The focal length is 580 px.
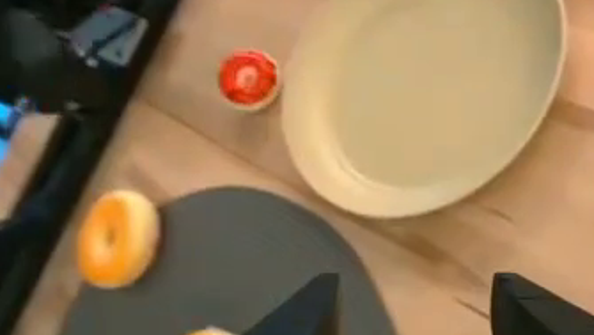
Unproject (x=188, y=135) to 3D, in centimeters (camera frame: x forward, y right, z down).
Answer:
(51.4, -9.0, -2.7)

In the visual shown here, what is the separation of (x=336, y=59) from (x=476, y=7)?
0.108 m

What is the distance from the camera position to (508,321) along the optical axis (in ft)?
0.304

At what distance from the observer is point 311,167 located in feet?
1.304

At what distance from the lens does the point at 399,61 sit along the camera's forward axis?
0.395m

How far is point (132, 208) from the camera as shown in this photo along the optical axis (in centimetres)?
48.7

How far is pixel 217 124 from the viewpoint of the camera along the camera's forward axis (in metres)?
0.495

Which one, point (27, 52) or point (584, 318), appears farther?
point (27, 52)

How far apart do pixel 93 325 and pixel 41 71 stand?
10.24 inches

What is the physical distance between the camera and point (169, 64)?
1.856ft

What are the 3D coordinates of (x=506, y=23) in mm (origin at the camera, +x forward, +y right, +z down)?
(350, 130, -89)

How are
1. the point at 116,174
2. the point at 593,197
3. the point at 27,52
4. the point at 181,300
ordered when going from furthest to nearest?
the point at 116,174
the point at 181,300
the point at 27,52
the point at 593,197

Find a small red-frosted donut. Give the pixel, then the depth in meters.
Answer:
(247,78), 0.453 meters

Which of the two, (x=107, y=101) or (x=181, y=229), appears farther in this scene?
(x=107, y=101)

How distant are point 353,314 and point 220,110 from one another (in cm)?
22.2

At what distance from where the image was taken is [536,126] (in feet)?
1.006

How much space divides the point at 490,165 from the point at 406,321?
10.4cm

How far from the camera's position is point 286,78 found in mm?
462
